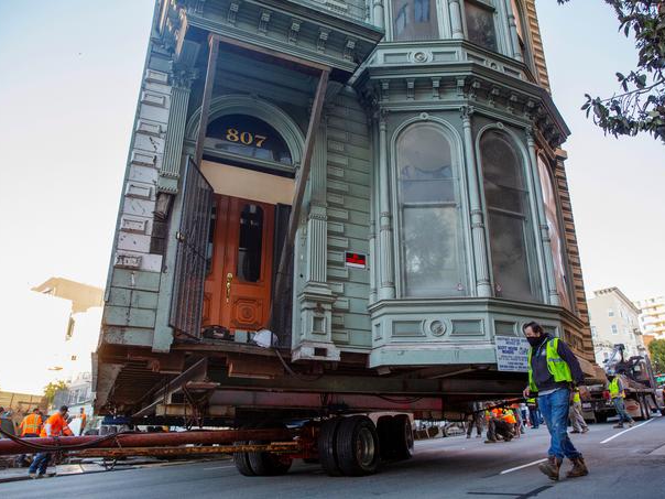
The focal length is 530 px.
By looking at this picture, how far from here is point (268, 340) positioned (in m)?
8.23

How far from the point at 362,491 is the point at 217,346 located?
2.75 meters

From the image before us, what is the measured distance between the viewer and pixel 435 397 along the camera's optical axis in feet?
34.8

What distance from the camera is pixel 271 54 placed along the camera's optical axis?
847 cm

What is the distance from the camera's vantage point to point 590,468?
701 centimetres

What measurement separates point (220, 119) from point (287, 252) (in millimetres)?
2932

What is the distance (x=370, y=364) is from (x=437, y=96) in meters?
5.21

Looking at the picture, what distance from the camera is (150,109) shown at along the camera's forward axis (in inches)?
344

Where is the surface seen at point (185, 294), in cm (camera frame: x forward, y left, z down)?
(754, 208, 64)

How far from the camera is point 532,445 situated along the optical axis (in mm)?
13368

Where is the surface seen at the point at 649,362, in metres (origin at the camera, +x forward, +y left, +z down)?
(27.47, -16.83, 6.03)

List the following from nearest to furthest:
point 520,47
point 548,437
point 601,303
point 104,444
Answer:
point 104,444 → point 520,47 → point 548,437 → point 601,303

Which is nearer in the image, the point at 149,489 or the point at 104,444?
the point at 104,444

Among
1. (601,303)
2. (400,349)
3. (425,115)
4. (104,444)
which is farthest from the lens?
(601,303)

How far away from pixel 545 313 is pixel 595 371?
9.09 feet

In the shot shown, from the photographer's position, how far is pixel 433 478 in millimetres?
7695

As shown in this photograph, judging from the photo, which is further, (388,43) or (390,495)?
(388,43)

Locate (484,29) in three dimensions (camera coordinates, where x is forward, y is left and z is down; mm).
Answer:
(11795, -3448, -4978)

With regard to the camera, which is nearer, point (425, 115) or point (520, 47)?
point (425, 115)

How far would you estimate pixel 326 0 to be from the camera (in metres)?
11.2

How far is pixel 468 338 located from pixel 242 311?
4.36 meters

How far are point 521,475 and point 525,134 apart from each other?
6.53 meters

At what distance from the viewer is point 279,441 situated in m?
8.23
